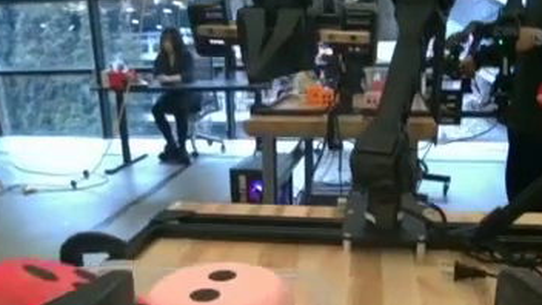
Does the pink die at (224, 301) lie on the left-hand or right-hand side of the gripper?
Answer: Left, as far as I can tell.
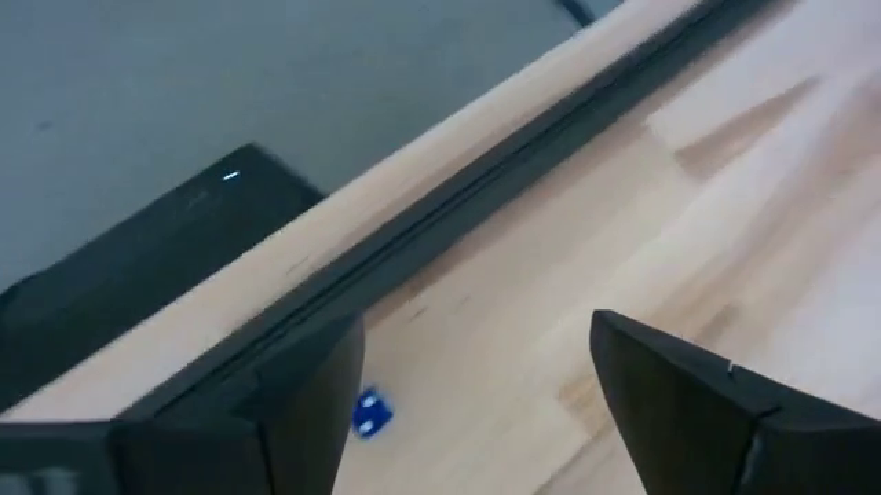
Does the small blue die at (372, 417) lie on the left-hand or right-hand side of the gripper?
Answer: Left, as far as I can tell.
